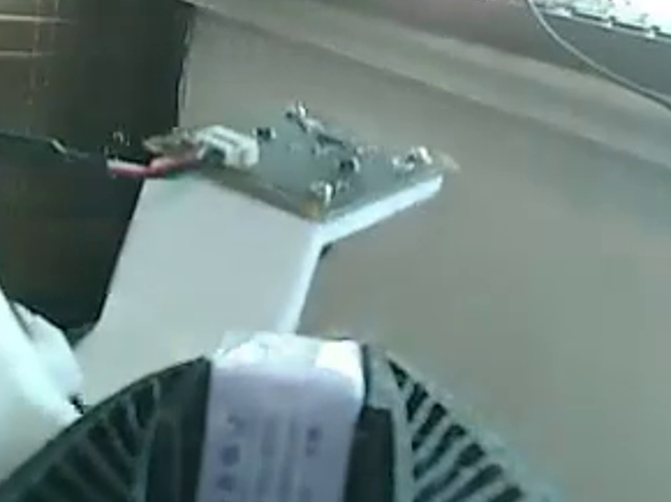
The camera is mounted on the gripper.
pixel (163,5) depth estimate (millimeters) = 728
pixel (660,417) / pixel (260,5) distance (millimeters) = 324
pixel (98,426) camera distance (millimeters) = 112
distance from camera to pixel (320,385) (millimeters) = 115
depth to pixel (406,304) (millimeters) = 603
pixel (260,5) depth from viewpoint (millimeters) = 619
